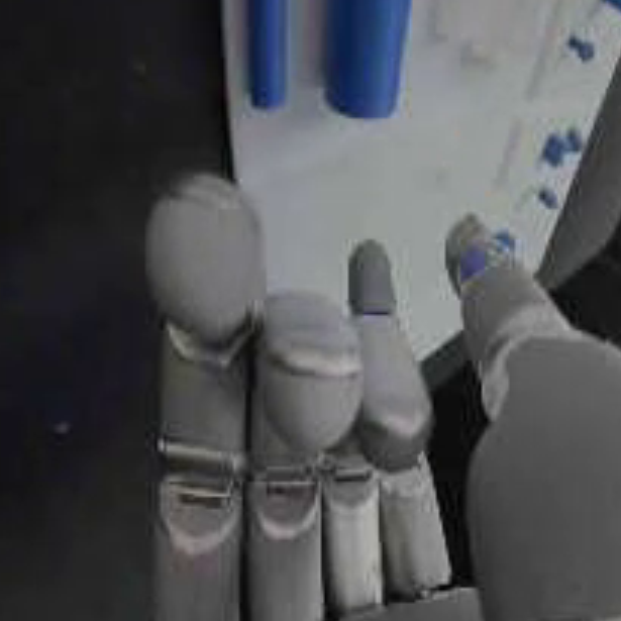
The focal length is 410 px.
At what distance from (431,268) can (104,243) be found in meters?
0.240

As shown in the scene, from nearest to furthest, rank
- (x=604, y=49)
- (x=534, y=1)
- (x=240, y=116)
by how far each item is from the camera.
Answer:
(x=240, y=116), (x=534, y=1), (x=604, y=49)

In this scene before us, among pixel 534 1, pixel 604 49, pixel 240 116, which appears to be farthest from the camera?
pixel 604 49

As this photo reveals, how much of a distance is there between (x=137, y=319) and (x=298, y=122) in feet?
0.347

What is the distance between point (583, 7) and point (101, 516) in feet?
1.427

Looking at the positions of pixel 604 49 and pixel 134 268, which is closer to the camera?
pixel 134 268

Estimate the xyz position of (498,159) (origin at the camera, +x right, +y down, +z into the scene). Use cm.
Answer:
(14.0, -9.8, 28.5)

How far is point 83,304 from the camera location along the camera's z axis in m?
0.176

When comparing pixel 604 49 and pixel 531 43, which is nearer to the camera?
pixel 531 43

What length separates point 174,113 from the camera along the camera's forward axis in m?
0.157

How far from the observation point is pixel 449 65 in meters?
0.210

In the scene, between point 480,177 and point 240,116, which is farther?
point 480,177

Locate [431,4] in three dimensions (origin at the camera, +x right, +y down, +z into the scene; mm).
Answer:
(52, -125, 180)

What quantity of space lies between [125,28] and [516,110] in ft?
0.834

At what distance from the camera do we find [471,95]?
23.1 centimetres

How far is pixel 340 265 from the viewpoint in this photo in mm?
259

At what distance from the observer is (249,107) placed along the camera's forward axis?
16.8 cm

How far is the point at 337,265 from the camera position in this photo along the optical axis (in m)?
0.257

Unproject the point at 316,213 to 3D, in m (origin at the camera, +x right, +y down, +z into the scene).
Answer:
(0.002, -0.042, 0.224)

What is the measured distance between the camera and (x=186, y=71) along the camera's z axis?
0.150 metres

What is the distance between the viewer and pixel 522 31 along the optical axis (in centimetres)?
20.9

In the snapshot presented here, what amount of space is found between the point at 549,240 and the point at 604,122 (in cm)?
15.0

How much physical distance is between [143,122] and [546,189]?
333 millimetres
